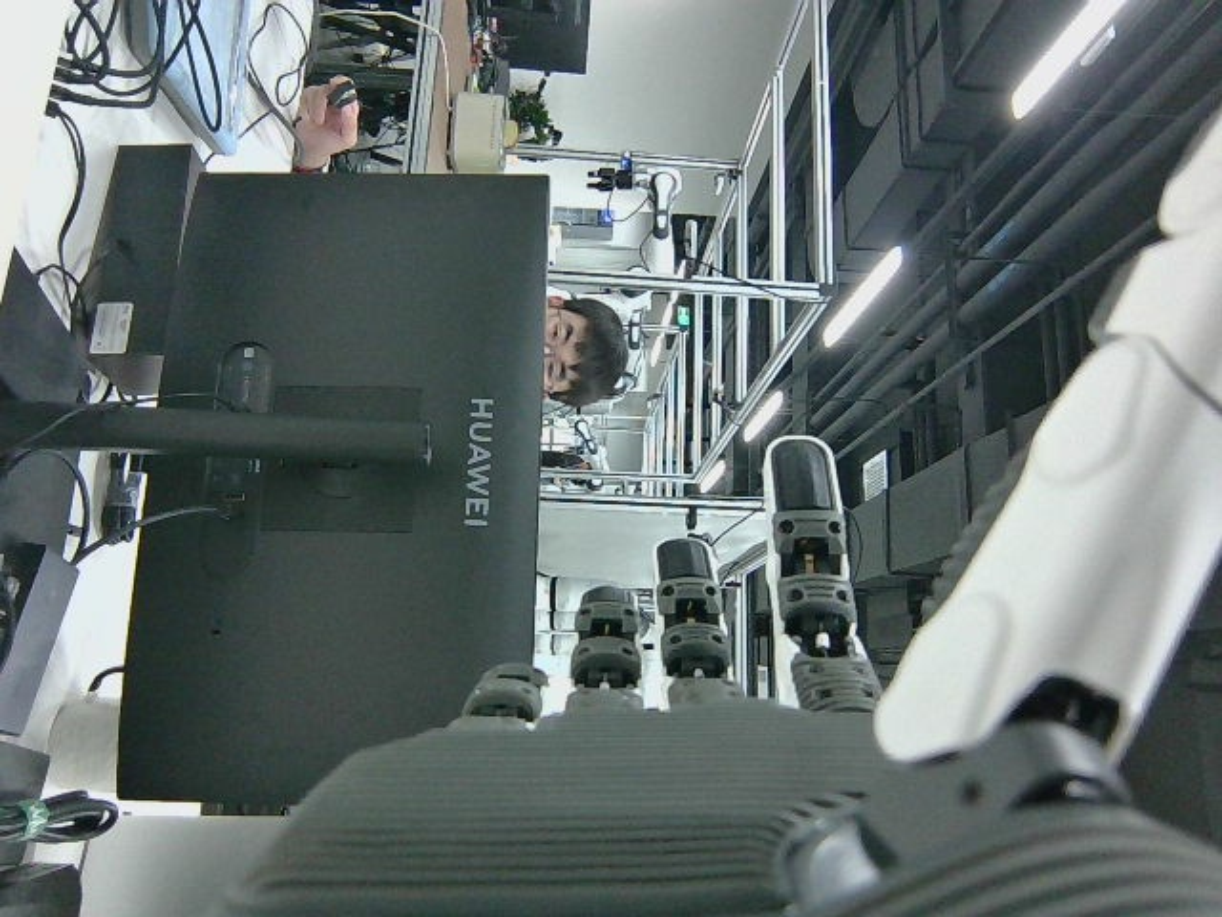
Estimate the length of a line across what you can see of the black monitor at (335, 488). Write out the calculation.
True span ≈ 31.9 cm
Opposite edges: (149, 481), (538, 497)
Span in the image = √((538 − 149)² + (497 − 481)²) = 389 px
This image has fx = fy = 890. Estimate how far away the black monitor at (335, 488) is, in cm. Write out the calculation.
Distance = focal length × true span ÷ span in the image = 890 × 31.9 ÷ 389 = 73.0 cm
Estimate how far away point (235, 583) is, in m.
0.696
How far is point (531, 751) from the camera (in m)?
0.125
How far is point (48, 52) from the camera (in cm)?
57.9
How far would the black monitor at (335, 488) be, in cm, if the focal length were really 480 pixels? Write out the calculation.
Distance = focal length × true span ÷ span in the image = 480 × 31.9 ÷ 389 = 39.4 cm
